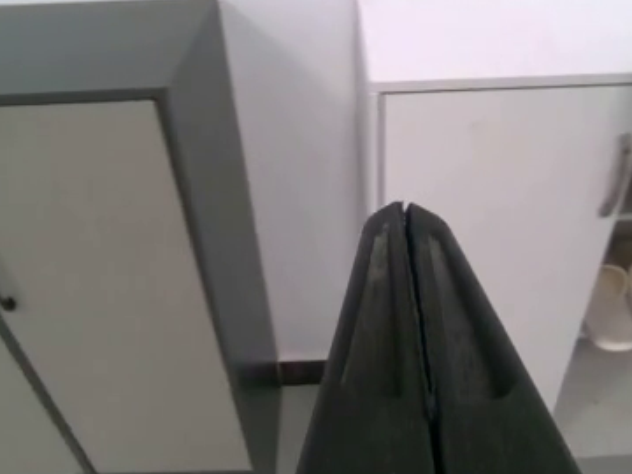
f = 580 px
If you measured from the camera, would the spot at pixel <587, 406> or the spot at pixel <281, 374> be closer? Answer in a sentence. It looks like the spot at pixel <587, 406> is nearer.
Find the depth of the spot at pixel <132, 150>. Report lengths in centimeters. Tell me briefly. About 58.8 cm from the camera.
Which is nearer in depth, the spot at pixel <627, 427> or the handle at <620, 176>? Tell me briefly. The handle at <620, 176>, it seems.
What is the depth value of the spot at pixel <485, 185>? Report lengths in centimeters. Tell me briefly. Around 60.8 cm.
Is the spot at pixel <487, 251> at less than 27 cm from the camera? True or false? False
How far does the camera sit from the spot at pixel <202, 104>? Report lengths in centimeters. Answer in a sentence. The depth is 67.7 cm.
